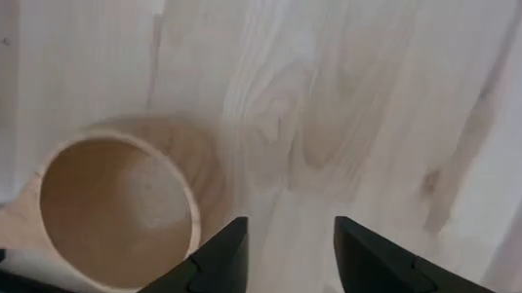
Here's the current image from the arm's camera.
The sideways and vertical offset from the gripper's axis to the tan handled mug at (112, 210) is 10.5 centimeters to the left and 3.1 centimeters down.
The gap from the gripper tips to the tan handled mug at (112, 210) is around 13.7 centimeters.
